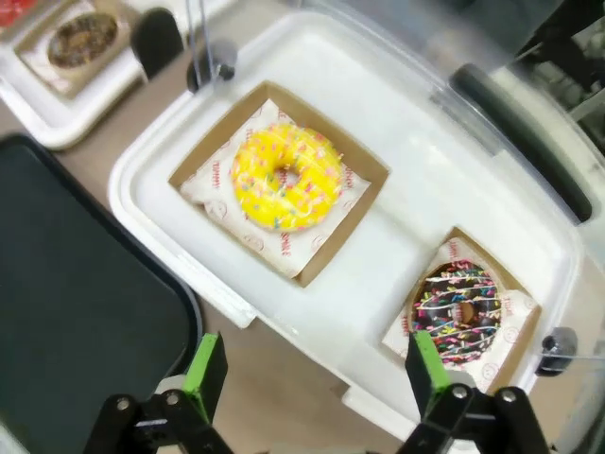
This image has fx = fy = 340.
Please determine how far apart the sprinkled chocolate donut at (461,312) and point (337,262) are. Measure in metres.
about 0.115 m

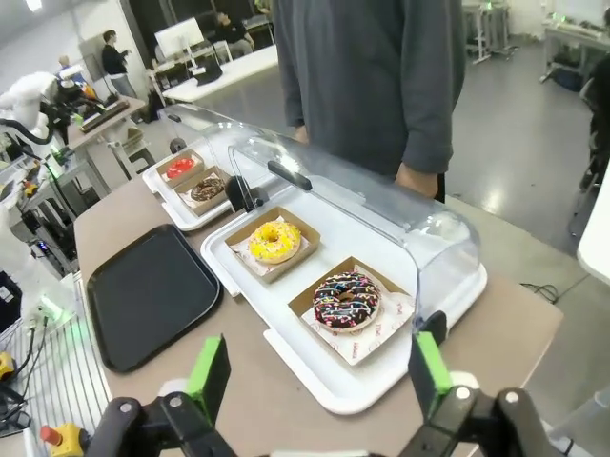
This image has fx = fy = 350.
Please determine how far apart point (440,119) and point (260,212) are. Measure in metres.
about 0.393 m

